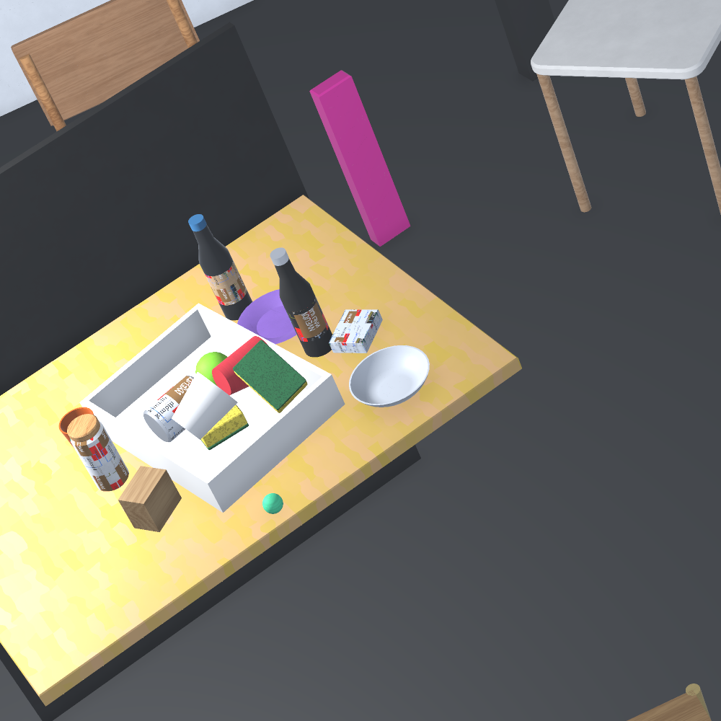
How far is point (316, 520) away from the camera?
15.119 ft

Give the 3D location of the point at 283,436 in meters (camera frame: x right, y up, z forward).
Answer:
(-0.134, -0.133, 3.594)

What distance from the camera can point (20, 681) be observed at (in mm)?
4368

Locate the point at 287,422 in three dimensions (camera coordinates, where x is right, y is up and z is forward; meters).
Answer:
(-0.128, -0.108, 3.588)

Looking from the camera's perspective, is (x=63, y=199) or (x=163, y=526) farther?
(x=63, y=199)

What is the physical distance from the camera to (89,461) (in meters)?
3.641

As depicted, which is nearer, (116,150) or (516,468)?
(116,150)

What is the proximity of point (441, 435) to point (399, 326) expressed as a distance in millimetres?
988

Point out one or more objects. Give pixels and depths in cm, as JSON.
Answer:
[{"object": "block", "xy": [150, 499], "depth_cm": 354.5}, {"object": "ball", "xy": [272, 503], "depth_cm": 349.4}]

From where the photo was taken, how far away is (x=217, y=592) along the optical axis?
454.9cm

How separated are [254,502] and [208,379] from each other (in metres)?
0.304

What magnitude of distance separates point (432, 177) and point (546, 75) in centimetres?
67.2

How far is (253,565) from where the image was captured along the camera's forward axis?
4570 millimetres

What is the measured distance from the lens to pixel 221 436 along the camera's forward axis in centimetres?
368.4

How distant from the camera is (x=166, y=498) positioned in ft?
11.764

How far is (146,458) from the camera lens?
145.74 inches

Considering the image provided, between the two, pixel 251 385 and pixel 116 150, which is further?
pixel 116 150

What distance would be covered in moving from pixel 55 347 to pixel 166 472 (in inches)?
22.61
